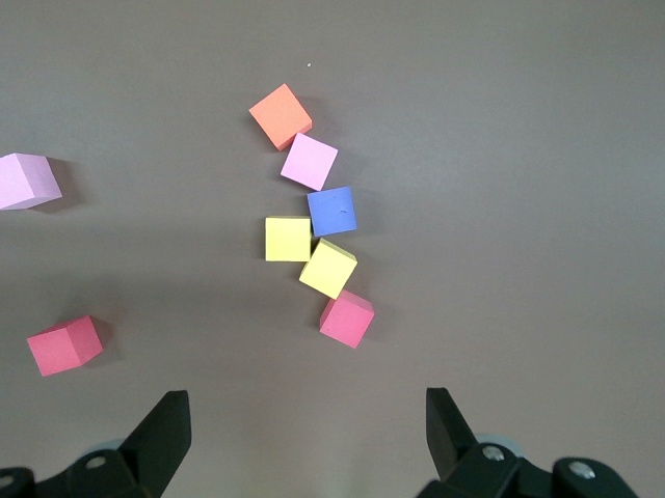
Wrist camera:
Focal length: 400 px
To be level with the pink block seen at (x=310, y=158), the gripper must still advance three hundred ninety-four millimetres.
With respect to the fingers, the orange block seen at (x=281, y=114) is located on the left.
Compared with the fingertips, the yellow cube seen at (x=330, y=265) sits off to the side by nine millimetres to the right.
For the fingertips to be even with the yellow cube seen at (x=330, y=265), the arm must advance four hundred millimetres.
